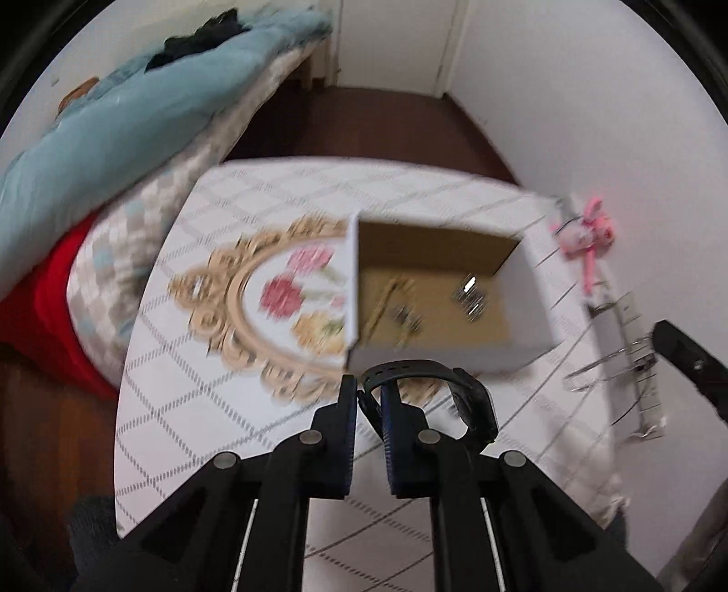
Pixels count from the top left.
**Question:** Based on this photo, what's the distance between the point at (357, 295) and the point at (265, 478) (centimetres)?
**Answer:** 22.1 centimetres

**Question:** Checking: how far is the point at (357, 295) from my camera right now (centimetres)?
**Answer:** 27.2 centimetres

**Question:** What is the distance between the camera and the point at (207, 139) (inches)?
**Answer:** 15.7 inches

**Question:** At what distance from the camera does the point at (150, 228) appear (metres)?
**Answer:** 0.296 metres

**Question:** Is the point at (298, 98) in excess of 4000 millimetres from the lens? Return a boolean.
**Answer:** false

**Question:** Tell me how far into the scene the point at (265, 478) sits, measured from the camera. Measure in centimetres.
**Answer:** 6.0 centimetres

